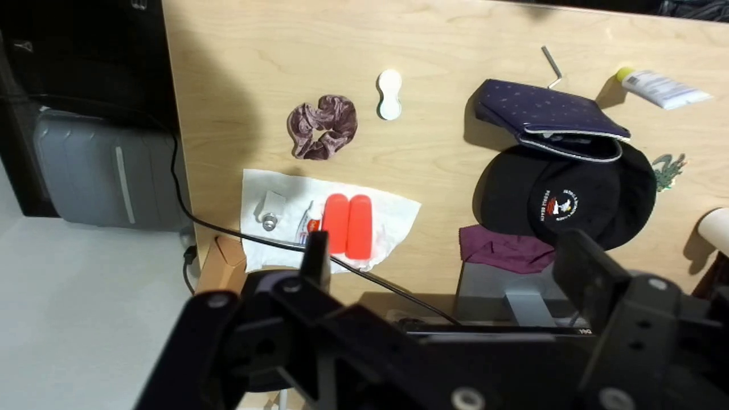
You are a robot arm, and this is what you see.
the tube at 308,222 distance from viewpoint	68 cm
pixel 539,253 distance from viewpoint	73 cm
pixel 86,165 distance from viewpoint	114 cm
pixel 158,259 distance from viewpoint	131 cm
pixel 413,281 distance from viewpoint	77 cm
